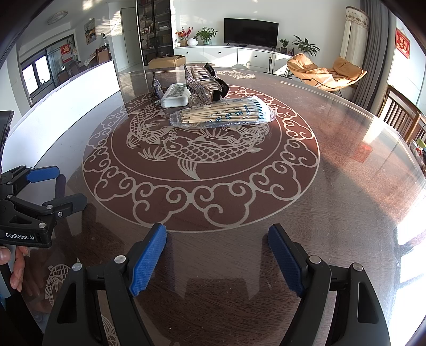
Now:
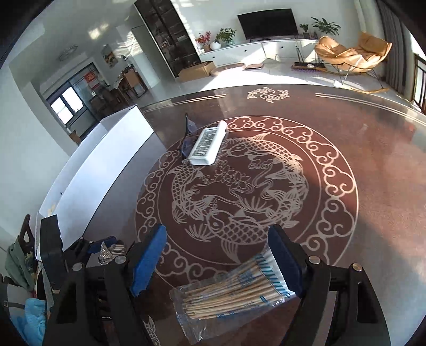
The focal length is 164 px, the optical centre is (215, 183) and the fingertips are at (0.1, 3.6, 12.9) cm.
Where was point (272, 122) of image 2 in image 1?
[237, 88]
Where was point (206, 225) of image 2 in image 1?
[162, 148]
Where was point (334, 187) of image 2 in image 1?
[294, 132]
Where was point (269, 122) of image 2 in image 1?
[234, 88]
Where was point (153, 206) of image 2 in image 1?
[107, 138]
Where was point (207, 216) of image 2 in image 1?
[165, 141]
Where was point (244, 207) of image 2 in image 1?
[204, 134]
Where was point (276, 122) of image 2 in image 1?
[241, 89]
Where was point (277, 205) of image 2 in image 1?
[239, 136]
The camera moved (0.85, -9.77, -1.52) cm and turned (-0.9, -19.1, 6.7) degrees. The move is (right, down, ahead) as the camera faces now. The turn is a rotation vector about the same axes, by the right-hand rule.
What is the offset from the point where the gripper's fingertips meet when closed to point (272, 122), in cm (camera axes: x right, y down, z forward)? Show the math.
Match in image 1: (237, 88)
Lens distortion: too large to triangulate
Depth: about 29.2 cm
Right of the camera: about 11.2 cm
Down from the camera: about -12.0 cm
Offset = (right, down, depth) - fingertips = (11.2, -12.0, 29.2) - (0.1, 3.6, 12.9) = (11.1, -15.6, 16.3) cm
Would the fingertips close on that exact spot? no
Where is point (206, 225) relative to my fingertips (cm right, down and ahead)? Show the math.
Match in image 1: (162, 148)
Lens distortion: small
Corrected for the turn = (162, 148) rotated by (0.9, 19.1, -6.7) degrees = (215, 150)
Parallax in y = 150 - 225 = -75 px
Pixels from centre = 150 - 183 = -33 px
Depth = (focal length * move down - pixels from centre * move ahead) / parallax = (164 * (-9.77) - (-33) * (-1.52)) / (-75) = (-1602.28 - 50.16) / (-75) = -1652.44 / (-75) = 22.0 cm
Right of the camera: about -1.3 cm
Down from the camera: about 5.8 cm
Offset = (right, down, depth) - fingertips = (-1.3, 5.8, 22.0) - (0.1, 3.6, 12.9) = (-1.4, 2.2, 9.1) cm
Would the fingertips close on that exact spot? no
